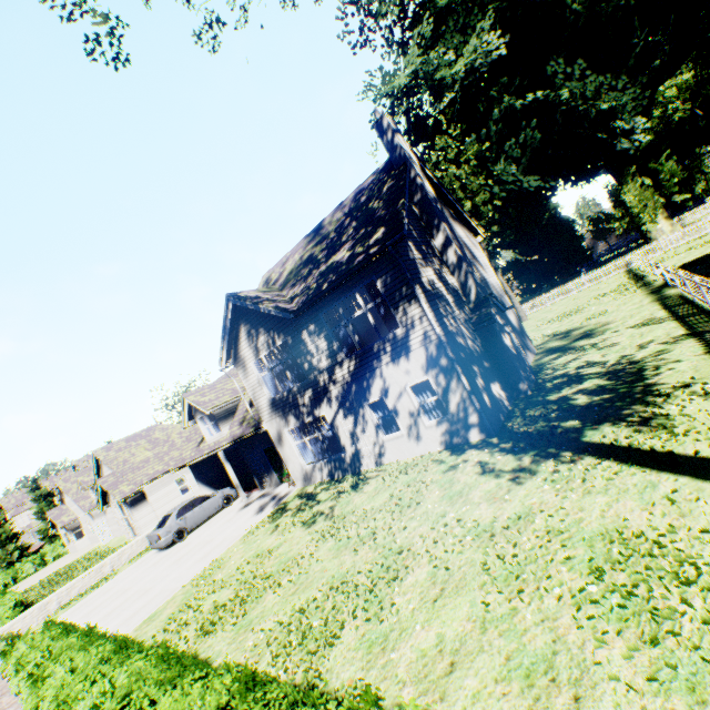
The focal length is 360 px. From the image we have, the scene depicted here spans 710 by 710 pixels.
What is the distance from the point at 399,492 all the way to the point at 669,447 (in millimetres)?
6496

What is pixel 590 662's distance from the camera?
384cm

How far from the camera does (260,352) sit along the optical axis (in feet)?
52.5

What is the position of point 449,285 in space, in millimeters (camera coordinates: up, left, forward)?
(2618, -3582, 13406)

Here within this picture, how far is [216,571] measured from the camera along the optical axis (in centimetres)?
1201

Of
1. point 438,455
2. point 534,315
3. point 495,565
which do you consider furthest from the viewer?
point 534,315

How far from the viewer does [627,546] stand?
16.2 feet

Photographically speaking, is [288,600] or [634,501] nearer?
[634,501]

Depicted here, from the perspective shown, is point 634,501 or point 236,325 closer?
point 634,501

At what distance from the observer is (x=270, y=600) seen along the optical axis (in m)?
8.46

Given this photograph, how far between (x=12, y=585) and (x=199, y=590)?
45.4 metres

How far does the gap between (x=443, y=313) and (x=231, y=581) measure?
1061 cm

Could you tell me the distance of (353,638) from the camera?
5.94m

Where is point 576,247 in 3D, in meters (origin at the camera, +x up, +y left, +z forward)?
(14.15, -29.26, 46.94)

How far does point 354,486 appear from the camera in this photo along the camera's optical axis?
43.5 feet

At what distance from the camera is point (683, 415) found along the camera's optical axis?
7.17 meters

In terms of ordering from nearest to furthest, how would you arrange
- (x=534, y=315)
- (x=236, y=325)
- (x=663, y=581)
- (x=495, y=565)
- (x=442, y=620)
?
(x=663, y=581) < (x=442, y=620) < (x=495, y=565) < (x=236, y=325) < (x=534, y=315)

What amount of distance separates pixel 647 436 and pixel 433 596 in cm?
532

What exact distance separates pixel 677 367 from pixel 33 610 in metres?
28.4

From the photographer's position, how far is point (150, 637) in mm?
9820

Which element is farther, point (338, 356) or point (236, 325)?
point (236, 325)

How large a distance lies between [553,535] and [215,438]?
18.4m

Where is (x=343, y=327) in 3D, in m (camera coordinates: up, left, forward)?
(1.04, 0.45, 13.62)
